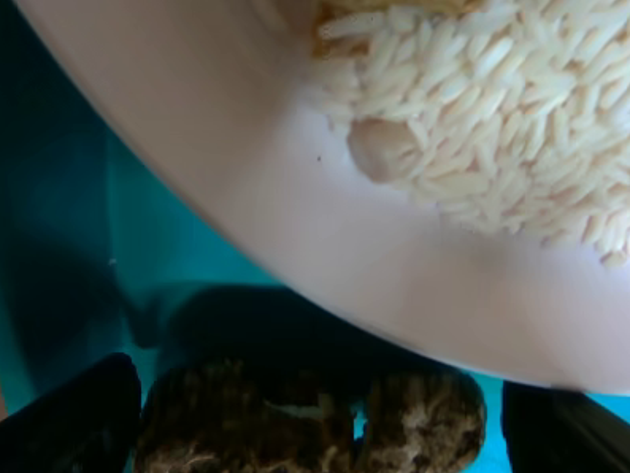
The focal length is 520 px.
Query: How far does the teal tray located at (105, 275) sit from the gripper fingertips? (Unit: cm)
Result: 4.3 centimeters
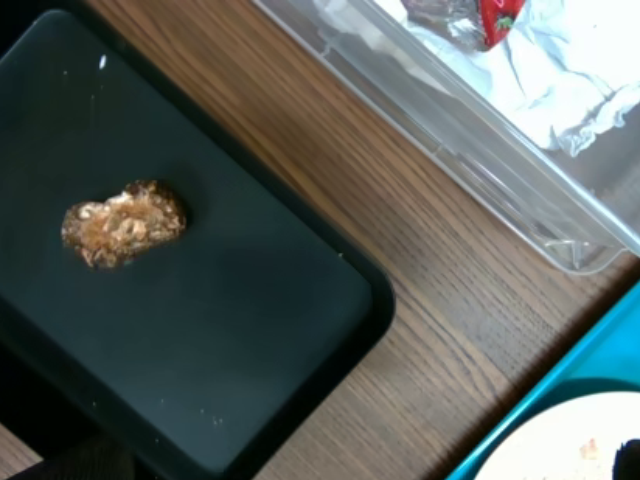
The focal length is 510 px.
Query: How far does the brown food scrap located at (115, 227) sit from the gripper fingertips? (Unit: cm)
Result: 23.4 centimeters
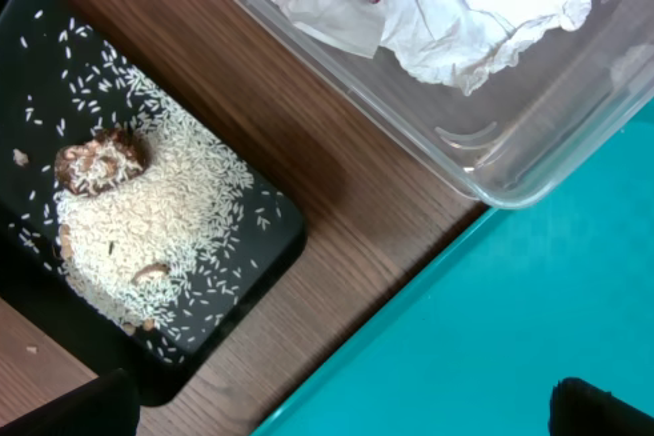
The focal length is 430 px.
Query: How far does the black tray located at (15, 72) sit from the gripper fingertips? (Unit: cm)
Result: 34.6 centimeters
